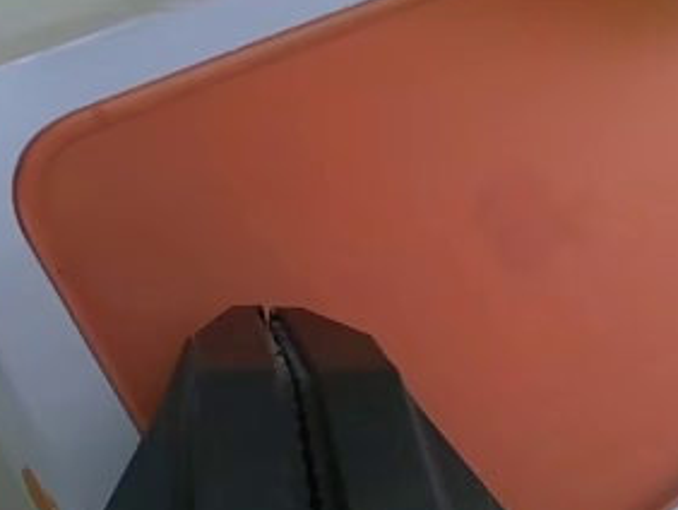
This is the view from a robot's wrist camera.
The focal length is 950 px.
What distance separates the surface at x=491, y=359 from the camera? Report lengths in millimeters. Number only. 111
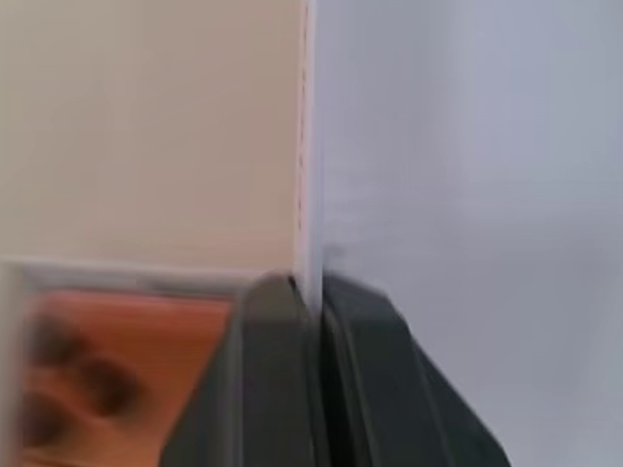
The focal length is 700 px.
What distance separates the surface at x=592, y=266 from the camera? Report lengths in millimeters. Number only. 141
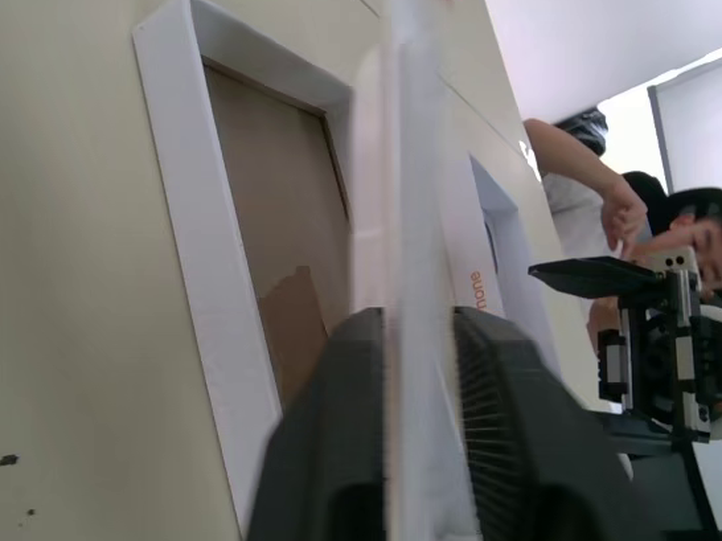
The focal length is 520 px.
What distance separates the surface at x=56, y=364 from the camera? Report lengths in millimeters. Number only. 101
